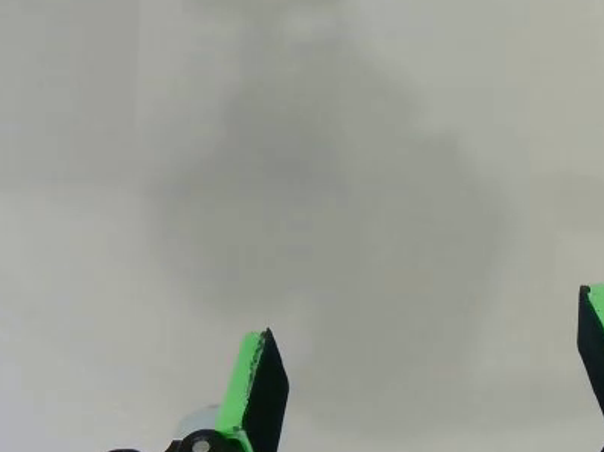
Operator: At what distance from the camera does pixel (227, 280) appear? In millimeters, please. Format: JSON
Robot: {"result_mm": 342}
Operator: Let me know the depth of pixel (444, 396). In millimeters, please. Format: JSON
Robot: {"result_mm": 383}
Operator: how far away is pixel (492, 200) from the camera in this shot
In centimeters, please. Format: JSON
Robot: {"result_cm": 32.5}
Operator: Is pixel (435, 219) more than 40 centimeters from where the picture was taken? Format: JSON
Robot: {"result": false}
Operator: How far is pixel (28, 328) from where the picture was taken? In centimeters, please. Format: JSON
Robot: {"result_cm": 35.7}
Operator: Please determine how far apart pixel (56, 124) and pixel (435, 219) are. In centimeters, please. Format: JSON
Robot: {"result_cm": 23.6}
